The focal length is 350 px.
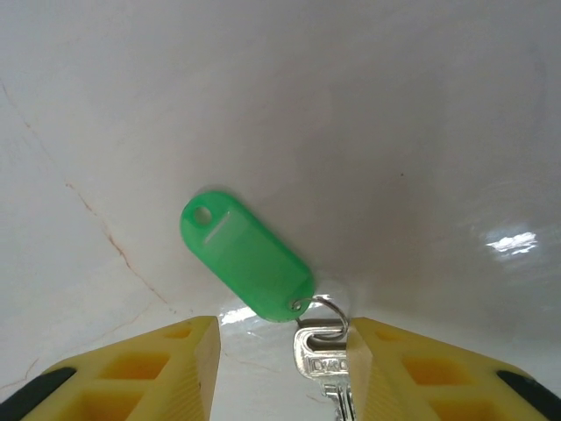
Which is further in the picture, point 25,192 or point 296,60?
point 25,192

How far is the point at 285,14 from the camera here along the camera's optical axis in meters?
0.086

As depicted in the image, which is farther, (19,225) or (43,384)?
(19,225)

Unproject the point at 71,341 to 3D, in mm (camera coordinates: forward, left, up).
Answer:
(140, 85, -54)

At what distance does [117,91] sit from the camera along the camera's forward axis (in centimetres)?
10.4

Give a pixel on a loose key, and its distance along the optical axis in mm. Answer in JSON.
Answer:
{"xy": [320, 352], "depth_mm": 108}

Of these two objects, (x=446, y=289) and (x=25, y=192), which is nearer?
(x=446, y=289)

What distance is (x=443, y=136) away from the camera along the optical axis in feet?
0.275

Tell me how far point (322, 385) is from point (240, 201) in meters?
0.066

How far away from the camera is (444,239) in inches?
3.54

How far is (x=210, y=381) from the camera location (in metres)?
0.085

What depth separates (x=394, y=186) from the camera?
0.295 feet

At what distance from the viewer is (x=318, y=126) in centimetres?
9.1

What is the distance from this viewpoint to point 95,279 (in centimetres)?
12.7

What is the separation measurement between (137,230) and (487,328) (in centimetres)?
11.0

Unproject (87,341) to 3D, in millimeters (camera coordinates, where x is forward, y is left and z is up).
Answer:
(137, 77, -53)

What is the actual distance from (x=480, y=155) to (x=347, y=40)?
0.140 feet

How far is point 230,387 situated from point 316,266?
0.059 metres
